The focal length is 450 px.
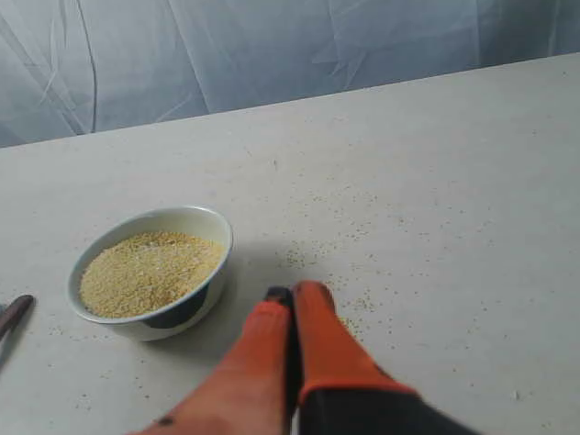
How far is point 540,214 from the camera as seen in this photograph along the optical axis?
15.24 inches

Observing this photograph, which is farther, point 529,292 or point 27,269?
point 27,269

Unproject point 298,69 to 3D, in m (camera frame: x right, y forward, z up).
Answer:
(0.015, 0.747, 0.247)

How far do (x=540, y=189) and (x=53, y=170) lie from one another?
601mm

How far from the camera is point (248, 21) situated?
27.81 inches

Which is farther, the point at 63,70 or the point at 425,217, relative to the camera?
the point at 63,70

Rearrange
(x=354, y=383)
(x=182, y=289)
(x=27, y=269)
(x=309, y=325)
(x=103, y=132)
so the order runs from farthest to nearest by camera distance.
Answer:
(x=103, y=132), (x=27, y=269), (x=182, y=289), (x=309, y=325), (x=354, y=383)

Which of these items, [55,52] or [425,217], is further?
[55,52]

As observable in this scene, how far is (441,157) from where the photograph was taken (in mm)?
482

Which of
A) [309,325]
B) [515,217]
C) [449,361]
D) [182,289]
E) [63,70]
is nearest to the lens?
[309,325]

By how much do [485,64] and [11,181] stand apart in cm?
73.1

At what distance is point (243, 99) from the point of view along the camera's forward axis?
78.8 cm

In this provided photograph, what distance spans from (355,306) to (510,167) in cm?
22.7

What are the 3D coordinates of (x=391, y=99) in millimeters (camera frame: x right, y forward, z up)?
(139, 614, 161)

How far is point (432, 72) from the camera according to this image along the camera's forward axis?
2.400 ft

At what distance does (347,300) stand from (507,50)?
56.1 centimetres

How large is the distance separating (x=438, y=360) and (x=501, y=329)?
0.163 feet

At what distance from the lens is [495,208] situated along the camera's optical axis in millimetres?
404

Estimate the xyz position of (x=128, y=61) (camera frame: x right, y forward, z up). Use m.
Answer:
(-0.275, 0.768, 0.268)

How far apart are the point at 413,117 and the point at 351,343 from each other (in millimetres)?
521

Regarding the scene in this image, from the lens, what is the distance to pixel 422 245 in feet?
1.26

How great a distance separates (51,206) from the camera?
1.812 feet

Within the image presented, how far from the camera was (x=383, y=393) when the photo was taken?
0.231 feet
